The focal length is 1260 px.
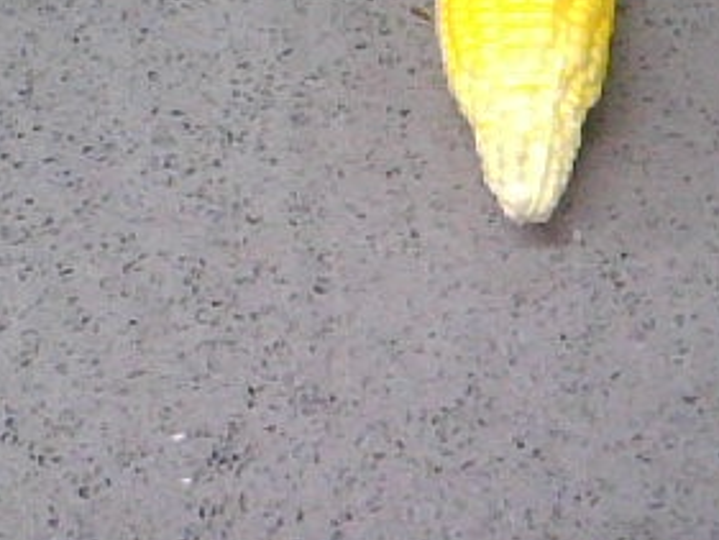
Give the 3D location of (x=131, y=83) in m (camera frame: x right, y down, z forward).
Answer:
(-0.061, -0.050, 0.333)

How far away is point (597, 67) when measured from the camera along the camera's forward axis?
29.5cm

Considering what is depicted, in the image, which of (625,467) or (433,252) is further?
(433,252)

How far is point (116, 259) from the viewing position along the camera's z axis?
307 millimetres

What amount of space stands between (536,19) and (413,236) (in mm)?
61

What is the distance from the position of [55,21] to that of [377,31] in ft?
0.293

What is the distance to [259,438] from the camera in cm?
28.5

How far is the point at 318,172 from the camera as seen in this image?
318mm

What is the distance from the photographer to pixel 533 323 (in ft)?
0.974

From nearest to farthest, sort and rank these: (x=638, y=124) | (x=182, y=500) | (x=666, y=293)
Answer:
(x=182, y=500)
(x=666, y=293)
(x=638, y=124)

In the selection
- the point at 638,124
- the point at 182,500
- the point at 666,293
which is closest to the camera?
the point at 182,500

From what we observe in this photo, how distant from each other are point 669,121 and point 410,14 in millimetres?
75

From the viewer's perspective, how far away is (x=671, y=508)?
276 mm

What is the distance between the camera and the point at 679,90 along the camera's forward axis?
12.94 inches

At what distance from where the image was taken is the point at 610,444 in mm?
283

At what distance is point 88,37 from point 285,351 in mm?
110

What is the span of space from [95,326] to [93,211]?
32mm

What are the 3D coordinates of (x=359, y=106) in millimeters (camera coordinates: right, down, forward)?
(0, -43, 328)

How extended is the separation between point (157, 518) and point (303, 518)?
3.2 centimetres

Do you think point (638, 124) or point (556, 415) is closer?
point (556, 415)

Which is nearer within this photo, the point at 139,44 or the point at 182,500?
the point at 182,500

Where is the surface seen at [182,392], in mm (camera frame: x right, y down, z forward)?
(-40, 28, 290)

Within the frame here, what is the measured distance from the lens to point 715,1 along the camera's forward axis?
13.49 inches
